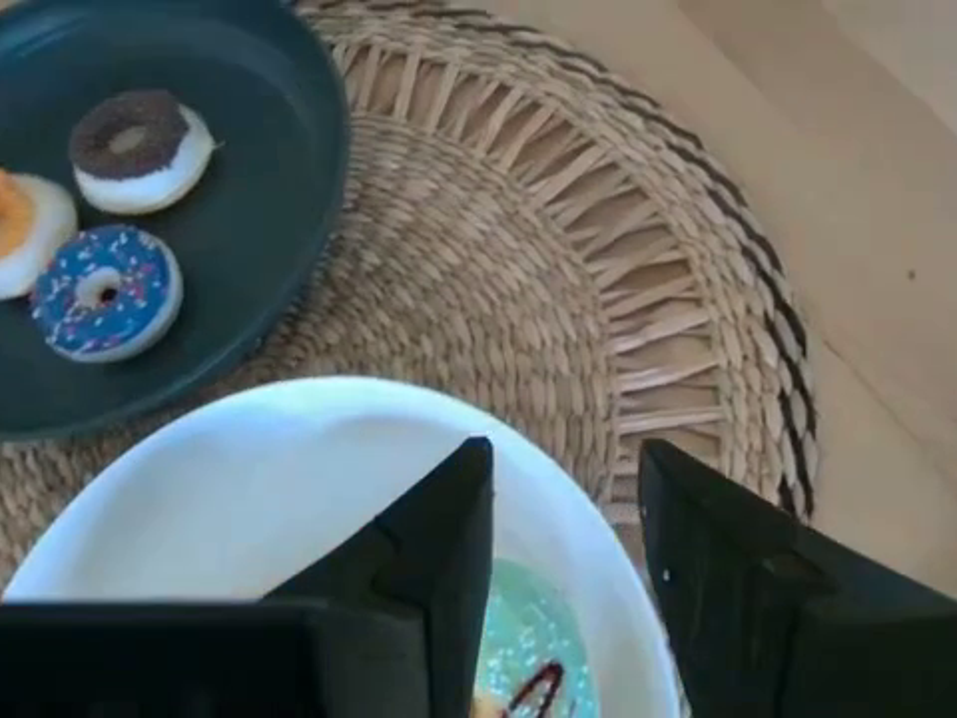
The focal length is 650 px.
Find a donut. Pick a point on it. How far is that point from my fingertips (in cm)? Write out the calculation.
Where the fingertips would meet: pixel (580, 470), depth: about 10.9 cm
Donut: pixel (108, 288), depth: about 22.4 cm
Ahead = object depth - fingertip depth = 22.4 - 10.9 = 11.5 cm
Right of the fingertips: about -15.4 cm
Down from the fingertips: about -4.4 cm
Distance = sqrt(ahead^2 + right^2 + down^2) = sqrt(11.5^2 + (-15.4)^2 + (-4.4)^2) = 19.7 cm
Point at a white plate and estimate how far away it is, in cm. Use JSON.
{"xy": [260, 479], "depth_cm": 20.6}
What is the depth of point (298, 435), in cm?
20.5
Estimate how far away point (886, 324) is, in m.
0.22
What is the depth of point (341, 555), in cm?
6.4
